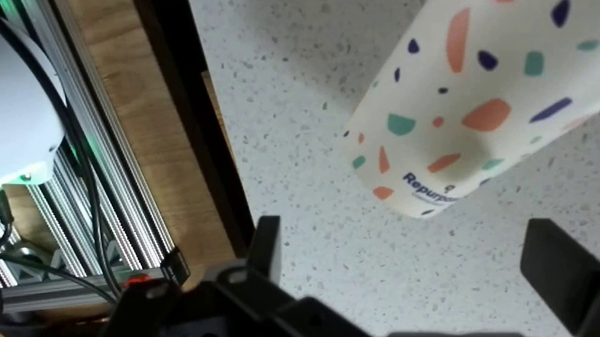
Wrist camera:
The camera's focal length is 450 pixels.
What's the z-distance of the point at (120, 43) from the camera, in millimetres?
440 mm.
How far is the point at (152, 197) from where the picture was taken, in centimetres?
50.2 cm.
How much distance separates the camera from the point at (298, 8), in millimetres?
224 mm.
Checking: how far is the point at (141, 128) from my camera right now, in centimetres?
47.1 cm.
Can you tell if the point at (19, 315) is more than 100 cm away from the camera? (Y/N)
N.
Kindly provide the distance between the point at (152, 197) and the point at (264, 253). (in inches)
15.8 in.
